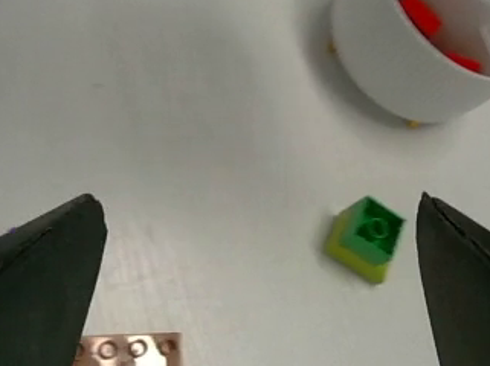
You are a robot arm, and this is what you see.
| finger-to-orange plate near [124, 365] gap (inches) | 8.4 |
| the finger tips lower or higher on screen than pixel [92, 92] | lower |
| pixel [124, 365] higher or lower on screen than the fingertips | lower |
